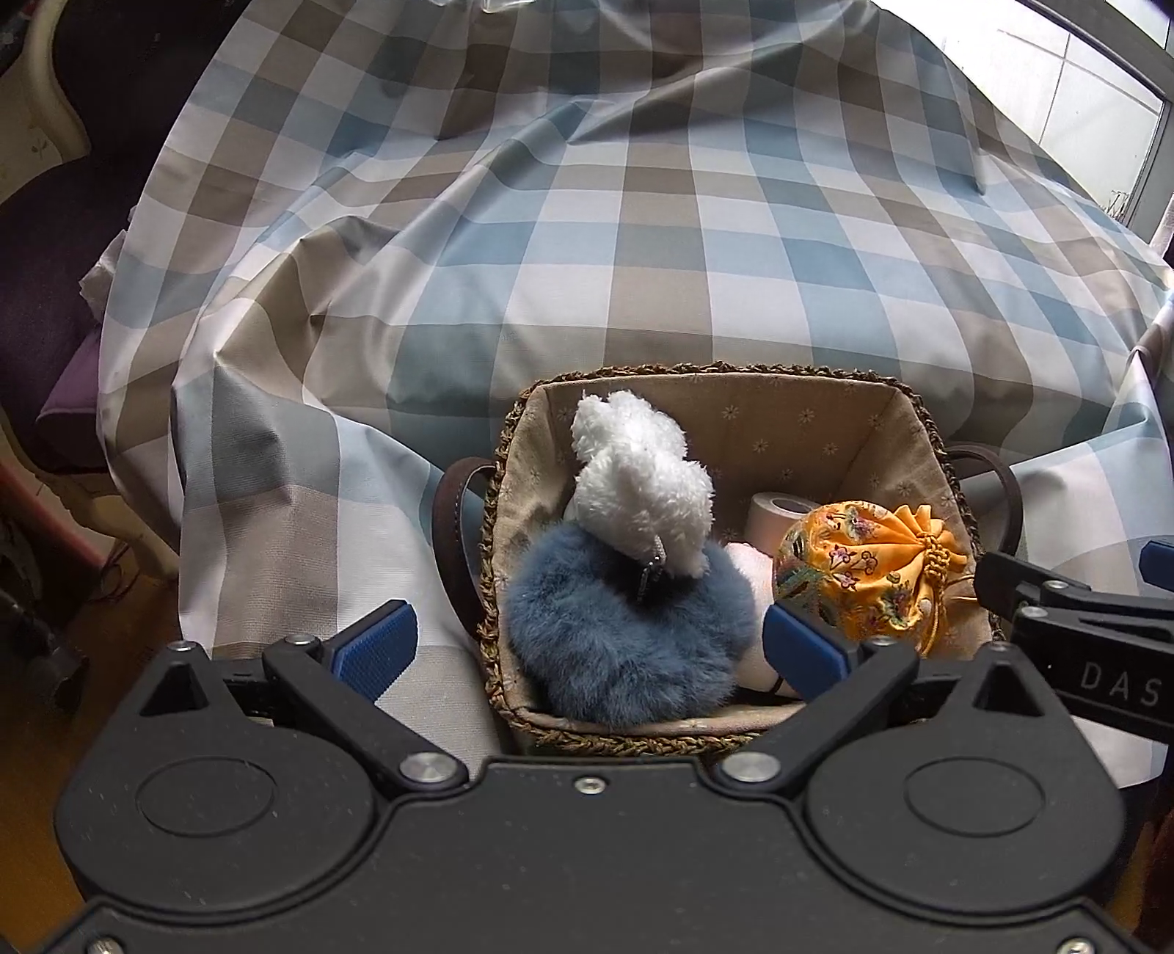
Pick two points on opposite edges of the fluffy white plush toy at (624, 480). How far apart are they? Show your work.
Physical size ~ 5.4 cm
Edges: (577, 477), (712, 488)
Size in the image = sqrt((712 - 577)**2 + (488 - 477)**2) = 135 px
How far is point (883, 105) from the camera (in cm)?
48.5
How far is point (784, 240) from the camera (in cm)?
37.0
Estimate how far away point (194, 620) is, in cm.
17.9
